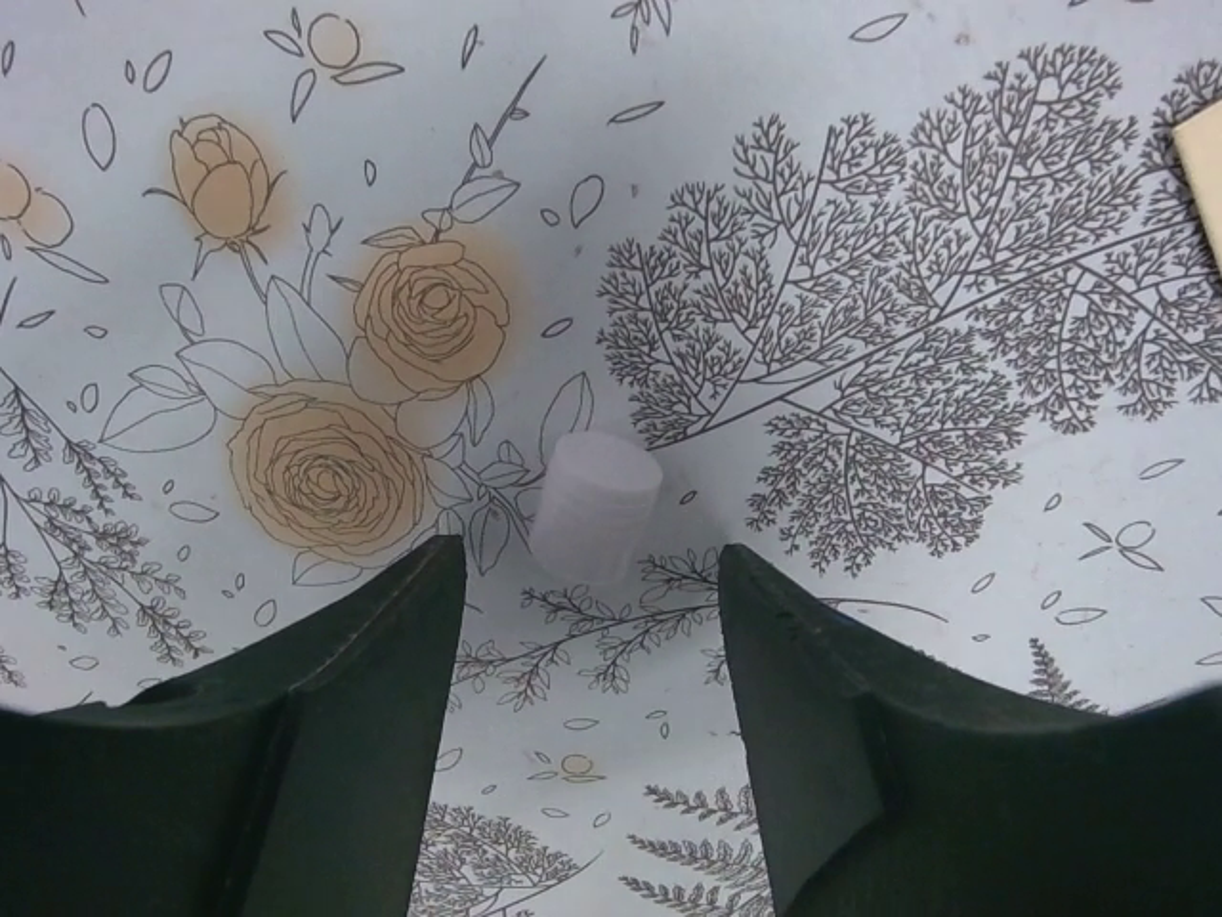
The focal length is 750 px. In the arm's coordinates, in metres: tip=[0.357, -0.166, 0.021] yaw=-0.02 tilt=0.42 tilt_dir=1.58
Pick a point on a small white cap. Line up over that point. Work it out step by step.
Small white cap: at (604, 482)
Going straight down, the gripper lands at: (589, 549)
Gap right in the image: about 0.004 m
Gap up in the image: about 0.016 m
Image right, in the arm's axes = (cos(yaw), sin(yaw)) = (cos(-0.02), sin(-0.02)) = (1.000, -0.020)
Image up, in the arm's axes = (-sin(yaw), cos(yaw)) = (0.020, 1.000)
Move = gap right * image right + gap up * image up = 0.004 * (1.000, -0.020) + 0.016 * (0.020, 1.000) = (0.004, 0.016) m
Target = tip + move = (0.357, -0.166) + (0.004, 0.016) = (0.361, -0.150) m
Length of the move = sqrt(0.004^2 + 0.016^2) = 0.016 m
Lined up to begin with (within 0.02 m)? 0.016 < 0.02, so yes
